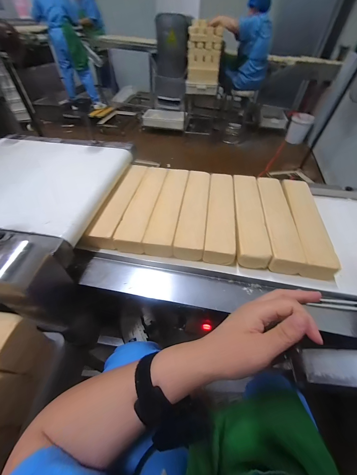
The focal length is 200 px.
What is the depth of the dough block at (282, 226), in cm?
58.9
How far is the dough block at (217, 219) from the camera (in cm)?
60.4
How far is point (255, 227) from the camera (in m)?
0.568
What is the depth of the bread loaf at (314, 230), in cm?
58.0
